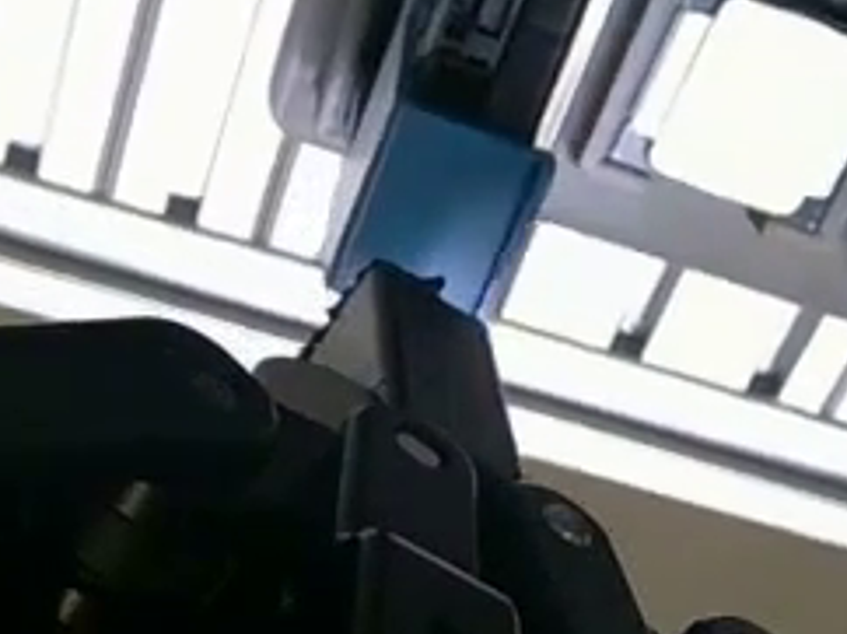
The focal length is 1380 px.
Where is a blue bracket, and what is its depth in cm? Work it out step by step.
Location: (446, 208)
Opposite edges: (361, 187), (520, 250)
Apparent size = √((520 - 361)² + (250 - 187)²) = 171 px
True size ≈ 2.1 cm
Distance from the camera = focal length × true size / apparent size = 1380 × 2.1 / 171 = 16.9 cm
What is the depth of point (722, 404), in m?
0.367
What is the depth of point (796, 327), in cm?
35.8
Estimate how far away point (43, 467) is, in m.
0.092
